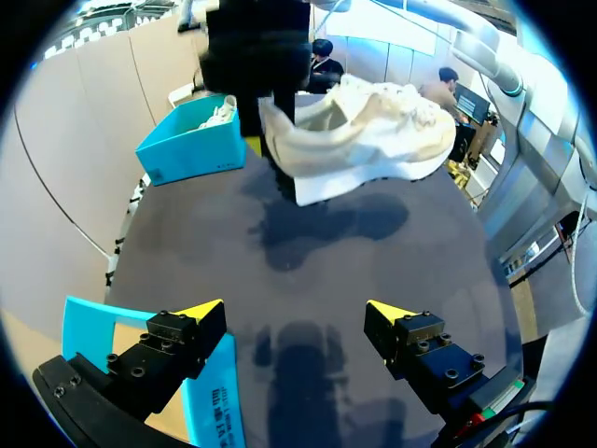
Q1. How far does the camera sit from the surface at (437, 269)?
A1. 0.314 metres

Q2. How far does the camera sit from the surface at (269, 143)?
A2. 0.193 metres

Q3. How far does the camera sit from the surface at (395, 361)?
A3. 0.064 metres

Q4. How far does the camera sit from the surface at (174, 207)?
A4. 0.430 metres

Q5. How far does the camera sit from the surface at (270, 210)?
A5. 0.411 metres

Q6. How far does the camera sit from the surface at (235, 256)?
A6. 0.350 metres

